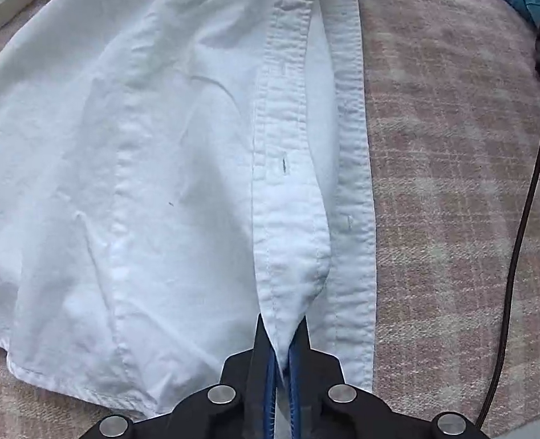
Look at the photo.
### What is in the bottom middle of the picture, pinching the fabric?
Black gripper fingers

### Judging by depth only, is the surface at [186, 102] nearer to the viewer than the surface at [439, 7]? True or false?
true

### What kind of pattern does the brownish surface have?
It has a faded plaid pattern of crossing lighter and darker bands.

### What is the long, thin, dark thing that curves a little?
A black cable or cord

### Which is nearer in depth, the pink plaid cloth at pixel [449, 142] or the white button-up shirt at pixel [129, 119]?
the white button-up shirt

